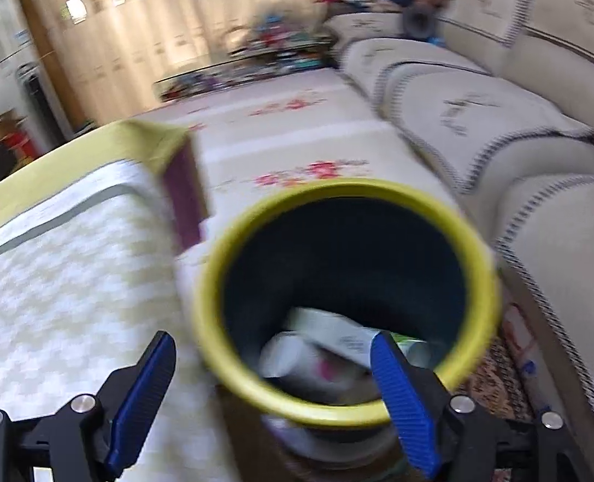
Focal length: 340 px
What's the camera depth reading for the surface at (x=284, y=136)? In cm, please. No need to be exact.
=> 146 cm
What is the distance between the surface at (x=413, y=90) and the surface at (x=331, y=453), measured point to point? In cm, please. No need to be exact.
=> 115 cm
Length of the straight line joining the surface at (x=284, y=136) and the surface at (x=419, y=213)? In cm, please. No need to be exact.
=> 126 cm
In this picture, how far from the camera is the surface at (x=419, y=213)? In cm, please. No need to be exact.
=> 30 cm
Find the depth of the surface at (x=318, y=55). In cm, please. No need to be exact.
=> 218 cm
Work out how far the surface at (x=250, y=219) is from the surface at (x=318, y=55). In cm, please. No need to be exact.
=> 230 cm
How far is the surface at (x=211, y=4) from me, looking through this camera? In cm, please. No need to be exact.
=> 213 cm
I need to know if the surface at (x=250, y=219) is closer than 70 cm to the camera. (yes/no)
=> Yes
